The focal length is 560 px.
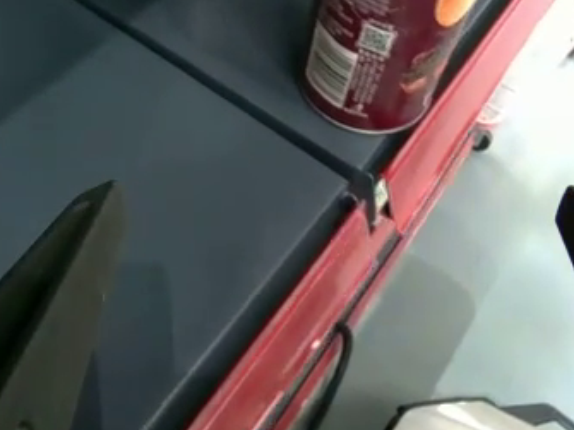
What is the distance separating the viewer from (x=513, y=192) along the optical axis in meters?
1.450

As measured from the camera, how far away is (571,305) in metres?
1.298

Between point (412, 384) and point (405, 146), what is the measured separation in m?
0.988

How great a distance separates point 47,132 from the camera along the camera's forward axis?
9.81 inches

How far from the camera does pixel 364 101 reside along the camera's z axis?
0.249 meters

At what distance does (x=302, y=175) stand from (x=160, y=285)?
7.9 centimetres

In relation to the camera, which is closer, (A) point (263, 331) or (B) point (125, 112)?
(A) point (263, 331)

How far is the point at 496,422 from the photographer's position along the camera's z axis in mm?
905

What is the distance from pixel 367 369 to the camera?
1150 mm

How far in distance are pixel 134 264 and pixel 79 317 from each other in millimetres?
125

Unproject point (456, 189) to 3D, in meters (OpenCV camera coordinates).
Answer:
(0.430, -0.062, 1.417)

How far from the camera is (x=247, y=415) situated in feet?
0.732

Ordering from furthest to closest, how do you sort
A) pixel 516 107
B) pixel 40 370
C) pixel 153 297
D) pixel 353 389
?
pixel 516 107 > pixel 353 389 > pixel 153 297 > pixel 40 370

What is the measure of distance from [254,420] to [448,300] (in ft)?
3.624

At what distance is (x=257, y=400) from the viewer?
0.226 m

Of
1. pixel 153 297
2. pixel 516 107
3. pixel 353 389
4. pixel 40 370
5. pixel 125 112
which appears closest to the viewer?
pixel 40 370

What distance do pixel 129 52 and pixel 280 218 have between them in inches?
4.53

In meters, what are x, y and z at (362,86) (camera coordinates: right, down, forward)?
(0.032, -0.054, 0.241)

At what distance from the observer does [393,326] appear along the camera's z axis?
120.7 centimetres

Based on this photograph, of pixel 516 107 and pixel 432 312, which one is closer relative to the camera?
pixel 432 312

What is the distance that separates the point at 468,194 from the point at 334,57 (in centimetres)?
126.5

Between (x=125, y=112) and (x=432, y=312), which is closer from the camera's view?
(x=125, y=112)

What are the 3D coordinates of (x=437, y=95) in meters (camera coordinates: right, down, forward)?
(0.077, -0.060, 0.287)
